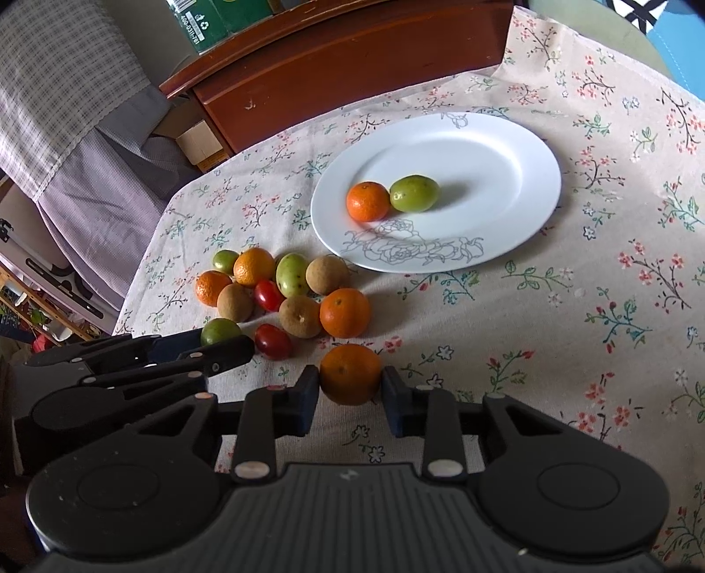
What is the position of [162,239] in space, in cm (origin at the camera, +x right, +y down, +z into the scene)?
(-25.0, -7.7, 38.6)

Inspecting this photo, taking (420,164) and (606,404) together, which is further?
(420,164)

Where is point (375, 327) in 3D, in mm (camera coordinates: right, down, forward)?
(16, 18, 195)

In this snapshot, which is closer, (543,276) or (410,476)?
(410,476)

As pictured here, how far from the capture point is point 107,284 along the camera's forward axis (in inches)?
24.37

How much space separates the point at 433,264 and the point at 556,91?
0.943 feet

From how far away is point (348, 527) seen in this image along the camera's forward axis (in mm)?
43

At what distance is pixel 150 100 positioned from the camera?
506 millimetres

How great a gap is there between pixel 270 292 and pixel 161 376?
108 mm

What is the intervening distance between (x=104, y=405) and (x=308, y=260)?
6.41 inches

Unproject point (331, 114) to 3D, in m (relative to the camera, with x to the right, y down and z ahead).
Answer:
(-0.022, -0.234, 0.378)

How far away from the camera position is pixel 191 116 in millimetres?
604

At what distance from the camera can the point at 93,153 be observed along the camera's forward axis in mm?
418

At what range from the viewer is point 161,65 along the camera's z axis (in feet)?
1.904

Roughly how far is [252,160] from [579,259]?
397mm

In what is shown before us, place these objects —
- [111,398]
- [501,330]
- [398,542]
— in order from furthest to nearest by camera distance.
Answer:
[501,330], [111,398], [398,542]

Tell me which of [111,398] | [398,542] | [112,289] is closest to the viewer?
[398,542]

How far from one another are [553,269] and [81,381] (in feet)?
0.890

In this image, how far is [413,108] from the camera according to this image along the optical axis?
13.36 inches

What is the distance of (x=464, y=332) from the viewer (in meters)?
0.172

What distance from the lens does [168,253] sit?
14.20 inches

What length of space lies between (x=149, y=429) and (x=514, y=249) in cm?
20.7

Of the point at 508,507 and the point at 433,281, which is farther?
the point at 433,281
